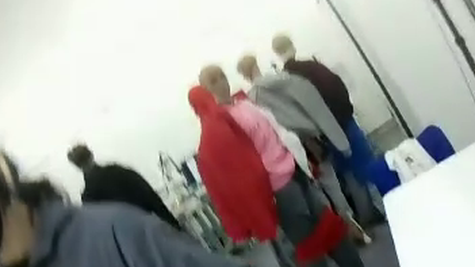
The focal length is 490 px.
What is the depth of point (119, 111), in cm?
498.6
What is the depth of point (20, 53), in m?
5.042
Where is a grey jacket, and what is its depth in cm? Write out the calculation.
Pixel: (288, 96)
Edges: (263, 76), (350, 150)
Apparent span = √((350 − 263)² + (150 − 76)²) = 114 px
Actual span ≈ 75.8 cm
Distance from the camera = focal length × actual span ÷ apparent span = 490 × 75.8 ÷ 114 = 325.8 cm
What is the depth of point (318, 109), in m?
3.110
